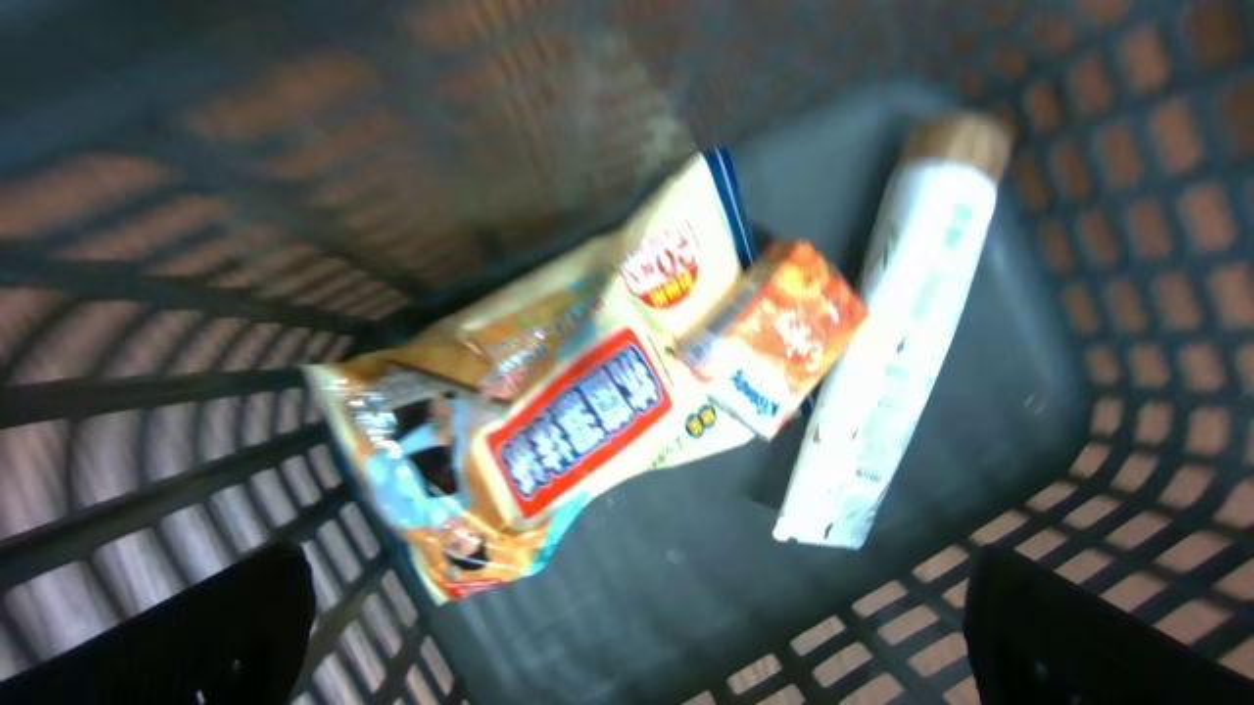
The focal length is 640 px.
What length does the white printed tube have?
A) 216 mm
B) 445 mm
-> A
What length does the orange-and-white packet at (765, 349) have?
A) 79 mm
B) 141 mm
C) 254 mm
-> A
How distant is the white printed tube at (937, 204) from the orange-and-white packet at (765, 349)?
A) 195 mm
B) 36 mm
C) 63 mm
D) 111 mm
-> D
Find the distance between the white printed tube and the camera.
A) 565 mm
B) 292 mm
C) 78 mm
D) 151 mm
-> B
